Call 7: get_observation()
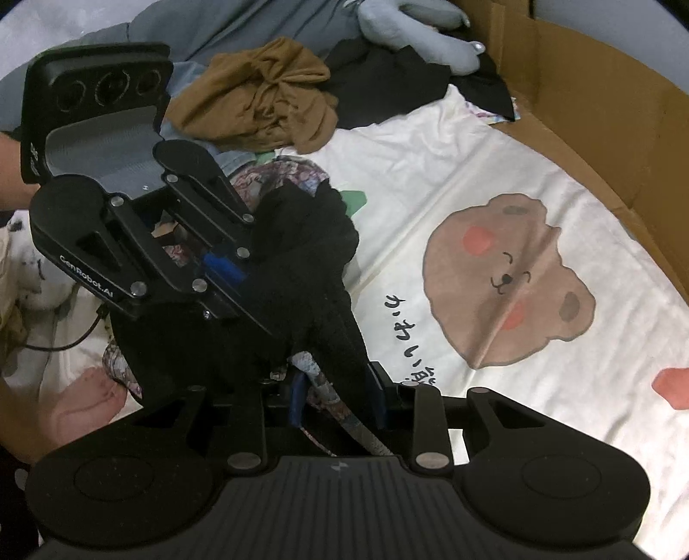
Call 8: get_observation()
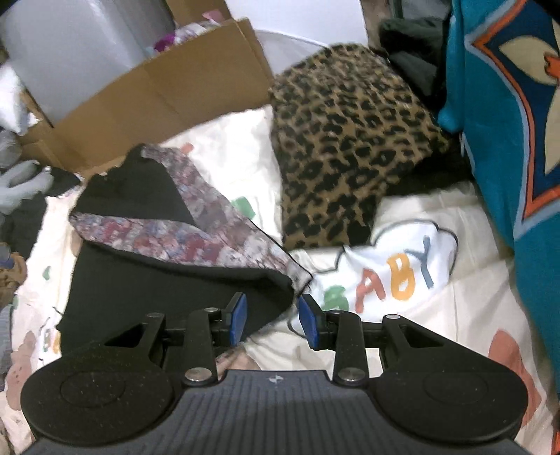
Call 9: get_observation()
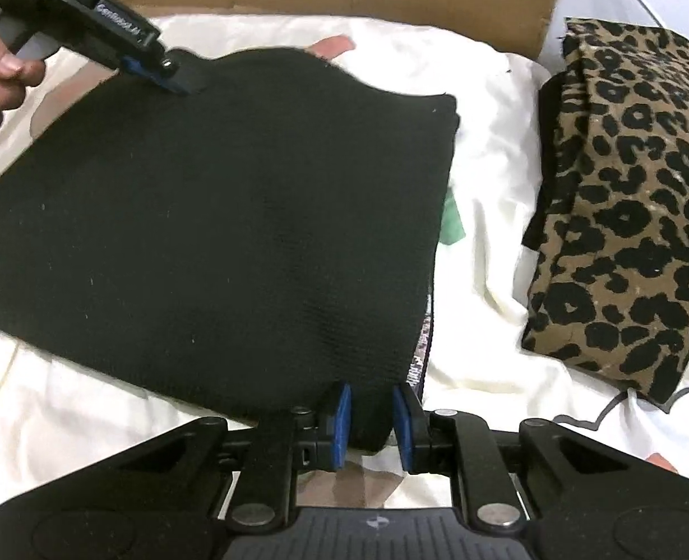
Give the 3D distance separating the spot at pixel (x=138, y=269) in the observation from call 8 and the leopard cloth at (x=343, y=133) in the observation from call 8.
313mm

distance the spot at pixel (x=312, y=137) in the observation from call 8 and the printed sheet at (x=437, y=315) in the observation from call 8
227mm

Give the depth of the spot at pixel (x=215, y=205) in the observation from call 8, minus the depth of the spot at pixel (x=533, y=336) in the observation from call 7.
85mm

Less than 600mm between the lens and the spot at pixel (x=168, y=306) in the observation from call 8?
yes

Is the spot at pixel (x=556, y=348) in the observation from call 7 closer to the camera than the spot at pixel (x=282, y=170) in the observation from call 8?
yes

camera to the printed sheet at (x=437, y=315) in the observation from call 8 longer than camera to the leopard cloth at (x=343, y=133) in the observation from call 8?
no

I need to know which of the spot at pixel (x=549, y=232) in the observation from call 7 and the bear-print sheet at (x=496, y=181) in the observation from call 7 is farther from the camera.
the bear-print sheet at (x=496, y=181) in the observation from call 7

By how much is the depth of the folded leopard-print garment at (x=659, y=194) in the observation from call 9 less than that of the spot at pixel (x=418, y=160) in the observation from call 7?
237mm

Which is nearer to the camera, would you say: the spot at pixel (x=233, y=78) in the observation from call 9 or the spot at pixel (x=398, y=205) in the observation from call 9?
the spot at pixel (x=398, y=205) in the observation from call 9

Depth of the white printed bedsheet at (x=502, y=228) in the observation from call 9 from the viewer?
225mm

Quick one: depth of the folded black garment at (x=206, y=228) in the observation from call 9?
201mm

